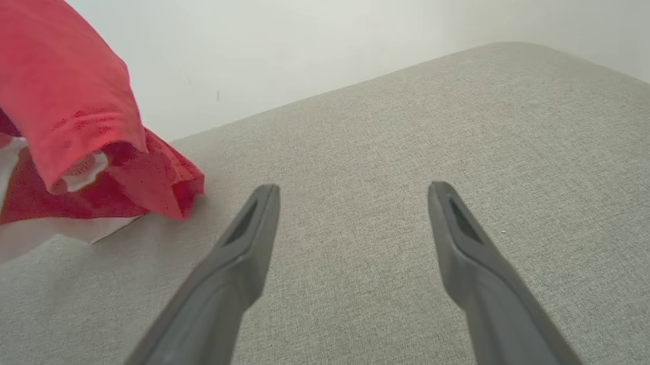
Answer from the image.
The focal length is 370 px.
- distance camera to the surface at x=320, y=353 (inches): 8.1
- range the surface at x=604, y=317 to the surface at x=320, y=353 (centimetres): 15.3
